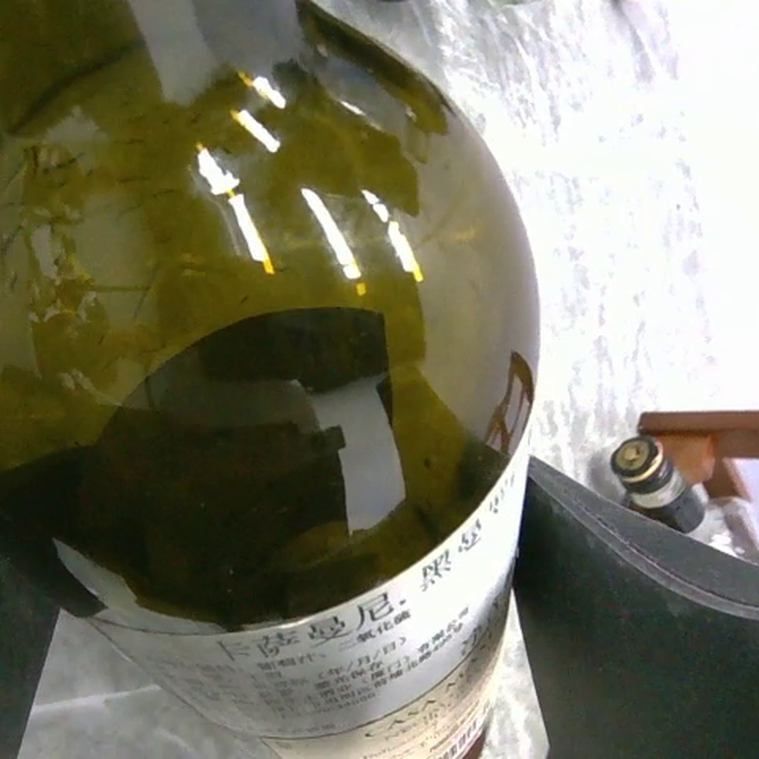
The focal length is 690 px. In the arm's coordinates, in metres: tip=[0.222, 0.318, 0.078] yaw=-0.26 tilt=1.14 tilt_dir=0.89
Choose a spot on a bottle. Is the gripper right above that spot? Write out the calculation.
Bottle: at (220, 299)
Spot straight below the gripper: (134, 459)
Error right in the image ≈ -0.061 m (measured in the arm's xy plane; from this camera angle, the point appears right of the landing spot)
Error up in the image ≈ 0.016 m
Image right, in the arm's axes = (cos(yaw), sin(yaw)) = (cos(-0.26), sin(-0.26)) = (0.966, -0.257)
Image up, in the arm's axes = (-sin(yaw), cos(yaw)) = (0.257, 0.966)
Move = error right × image right + error up × image up = -0.061 × (0.966, -0.257) + 0.016 × (0.257, 0.966) = (-0.055, 0.031) m
New position = tip + move = (0.222, 0.318) + (-0.055, 0.031) = (0.167, 0.349) m
Distance to move = √((-0.055)² + 0.031²) = 0.063 m
Lined up (within 0.02 m)? 0.063 ≥ 0.02, so no
